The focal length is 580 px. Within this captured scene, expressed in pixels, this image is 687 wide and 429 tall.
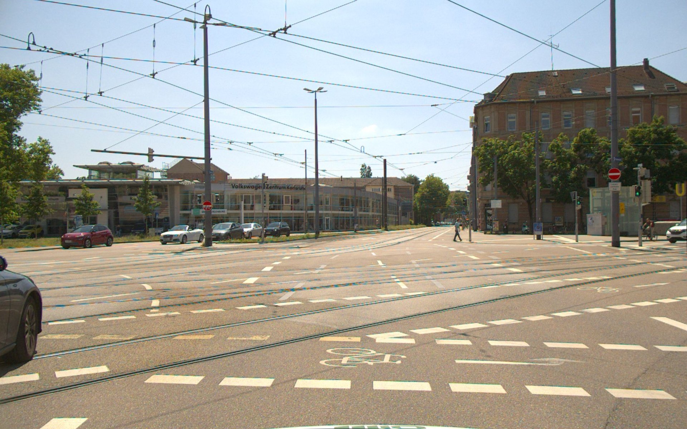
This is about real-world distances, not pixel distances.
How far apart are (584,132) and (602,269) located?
49.8 metres

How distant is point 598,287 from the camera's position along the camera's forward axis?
12.1 meters

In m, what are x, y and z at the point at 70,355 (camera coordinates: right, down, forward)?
(-3.03, 1.49, 6.28)

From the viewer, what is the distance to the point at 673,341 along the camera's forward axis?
282 inches

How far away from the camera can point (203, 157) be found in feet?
121

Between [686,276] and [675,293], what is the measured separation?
3.57m

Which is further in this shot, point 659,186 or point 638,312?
point 659,186

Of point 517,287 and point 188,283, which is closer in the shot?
point 517,287

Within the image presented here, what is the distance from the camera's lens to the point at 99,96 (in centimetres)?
1877

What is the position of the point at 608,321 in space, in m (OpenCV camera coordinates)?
(3.76, 1.54, 8.38)

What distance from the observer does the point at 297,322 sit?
8287 mm

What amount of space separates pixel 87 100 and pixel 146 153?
18577 mm

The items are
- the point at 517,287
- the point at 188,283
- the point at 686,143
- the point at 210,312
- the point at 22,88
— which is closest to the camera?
the point at 210,312

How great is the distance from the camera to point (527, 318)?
8654 millimetres

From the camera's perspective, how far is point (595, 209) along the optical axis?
2077 inches

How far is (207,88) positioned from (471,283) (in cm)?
2801

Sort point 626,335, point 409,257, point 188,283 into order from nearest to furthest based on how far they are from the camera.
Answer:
point 626,335 → point 188,283 → point 409,257

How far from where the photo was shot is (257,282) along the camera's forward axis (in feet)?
45.4

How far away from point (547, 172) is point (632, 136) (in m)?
12.4

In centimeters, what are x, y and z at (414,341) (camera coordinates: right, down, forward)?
(78, 149, 688)

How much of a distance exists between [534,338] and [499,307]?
216cm

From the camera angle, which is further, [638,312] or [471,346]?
[638,312]

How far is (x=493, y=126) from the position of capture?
72.4 meters
